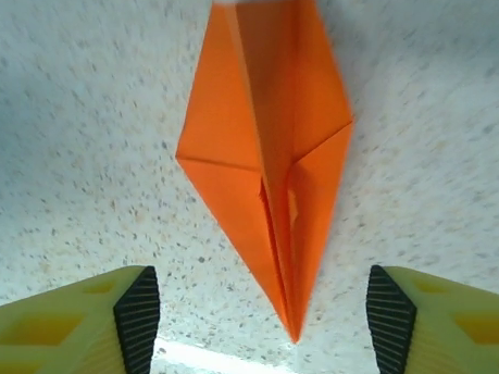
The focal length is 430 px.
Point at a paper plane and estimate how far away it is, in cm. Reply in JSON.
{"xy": [271, 159], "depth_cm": 23.2}
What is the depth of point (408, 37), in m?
0.24
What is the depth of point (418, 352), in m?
0.07
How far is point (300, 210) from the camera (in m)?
0.24
